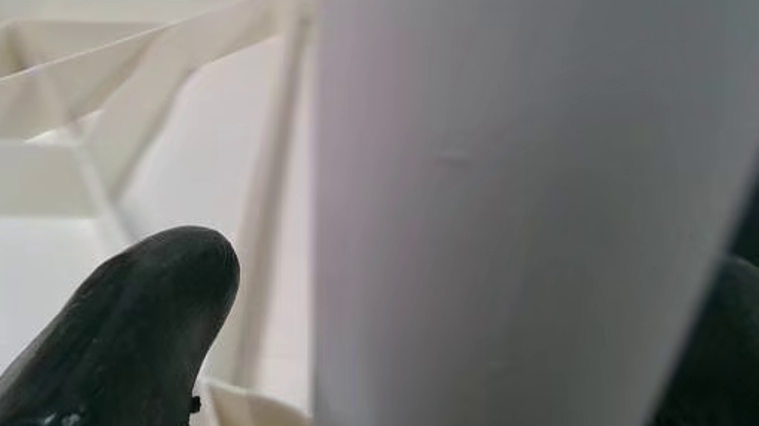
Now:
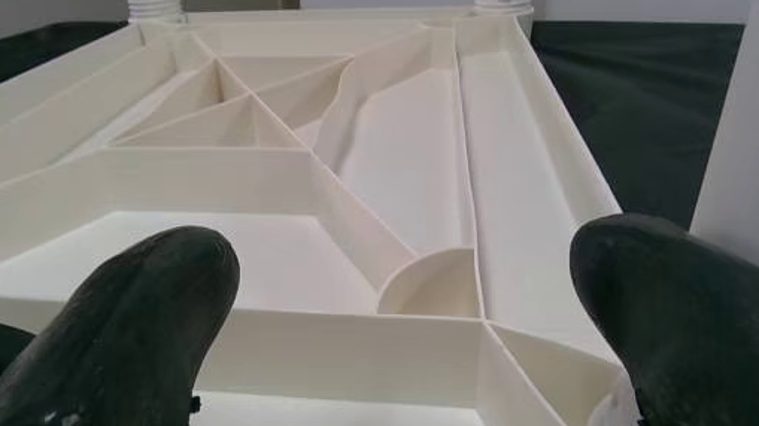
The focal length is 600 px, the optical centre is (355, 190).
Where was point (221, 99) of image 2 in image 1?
[15, 72]
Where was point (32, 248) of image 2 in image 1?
out of view
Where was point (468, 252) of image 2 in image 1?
hidden
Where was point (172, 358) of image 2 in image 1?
on the gripper
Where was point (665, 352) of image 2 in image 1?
on the gripper
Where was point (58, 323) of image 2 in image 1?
on the gripper
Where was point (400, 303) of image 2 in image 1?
hidden
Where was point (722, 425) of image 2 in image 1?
on the gripper
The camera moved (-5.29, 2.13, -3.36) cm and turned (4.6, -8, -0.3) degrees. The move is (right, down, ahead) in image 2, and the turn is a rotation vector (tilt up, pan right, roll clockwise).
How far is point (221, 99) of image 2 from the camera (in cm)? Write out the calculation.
In image 1: (15, 72)
Lens distortion: small
With the camera's turn undone = (15, 72) rotated by (-4.6, 8, 0.3) degrees = (122, 126)
Shift in x = 122 - 221 = -99 px
Pixels from centre = 122 - 355 = -233 px
Depth = (focal length * move right - pixels from centre * move ahead) / shift = (600 * (-5.29) - (-233) * (-3.36)) / (-99) = (-3174 - 782.88) / (-99) = -3956.88 / (-99) = 40.0 cm
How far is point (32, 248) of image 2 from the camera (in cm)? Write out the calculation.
In image 1: out of view, so can't triangulate
Estimated depth: about 24.0 cm
